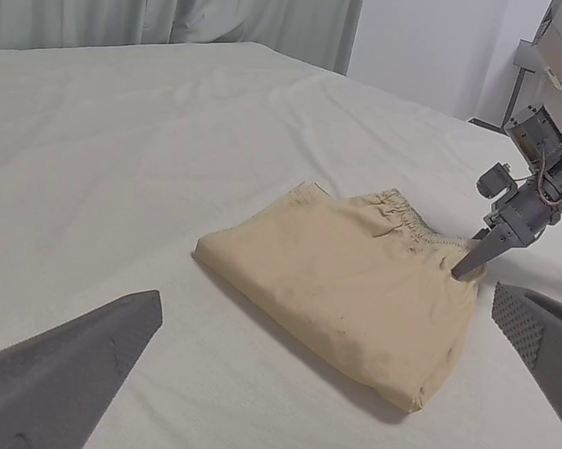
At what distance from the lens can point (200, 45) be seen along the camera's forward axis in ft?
4.190

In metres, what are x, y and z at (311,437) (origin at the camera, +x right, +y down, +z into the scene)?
(0.019, 0.162, 0.260)

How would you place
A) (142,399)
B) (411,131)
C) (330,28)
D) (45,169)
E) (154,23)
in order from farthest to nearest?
(330,28), (154,23), (411,131), (45,169), (142,399)

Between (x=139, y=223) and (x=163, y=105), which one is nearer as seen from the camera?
(x=139, y=223)

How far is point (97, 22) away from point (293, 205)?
1073 millimetres

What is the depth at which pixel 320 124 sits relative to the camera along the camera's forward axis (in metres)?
0.770

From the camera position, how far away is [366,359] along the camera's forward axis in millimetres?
284

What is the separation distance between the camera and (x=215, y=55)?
117.9 centimetres

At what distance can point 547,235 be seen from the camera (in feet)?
1.728

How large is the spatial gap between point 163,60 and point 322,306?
970mm

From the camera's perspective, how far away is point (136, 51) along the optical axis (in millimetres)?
1050

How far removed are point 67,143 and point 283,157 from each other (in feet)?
1.151

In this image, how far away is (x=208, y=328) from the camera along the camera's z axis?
1.062 ft

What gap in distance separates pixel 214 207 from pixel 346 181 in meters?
0.223

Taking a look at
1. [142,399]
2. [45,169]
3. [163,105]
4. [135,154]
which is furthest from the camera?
[163,105]

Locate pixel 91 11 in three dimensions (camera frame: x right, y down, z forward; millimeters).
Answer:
(-664, -667, 982)

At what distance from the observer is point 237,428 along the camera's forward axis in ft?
0.846

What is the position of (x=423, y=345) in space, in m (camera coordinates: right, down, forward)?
(0.115, 0.106, 0.291)

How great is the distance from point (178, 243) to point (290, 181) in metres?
0.212

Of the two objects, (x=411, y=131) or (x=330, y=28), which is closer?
(x=411, y=131)

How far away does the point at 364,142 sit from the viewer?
722 millimetres

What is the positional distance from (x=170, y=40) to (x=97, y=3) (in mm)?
365

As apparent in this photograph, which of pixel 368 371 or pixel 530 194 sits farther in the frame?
pixel 530 194
